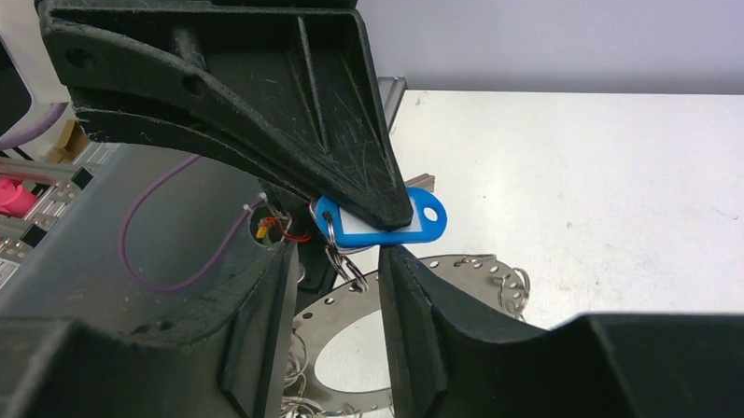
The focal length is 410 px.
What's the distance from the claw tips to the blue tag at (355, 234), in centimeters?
1.6 centimeters.
